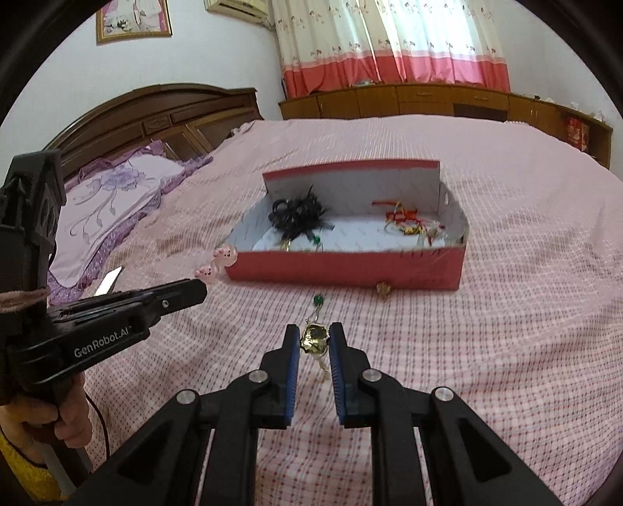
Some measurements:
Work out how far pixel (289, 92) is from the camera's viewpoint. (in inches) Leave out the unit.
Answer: 77.4
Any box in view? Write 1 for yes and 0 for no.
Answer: 1
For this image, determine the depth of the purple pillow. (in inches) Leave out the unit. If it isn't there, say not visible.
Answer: 21.9
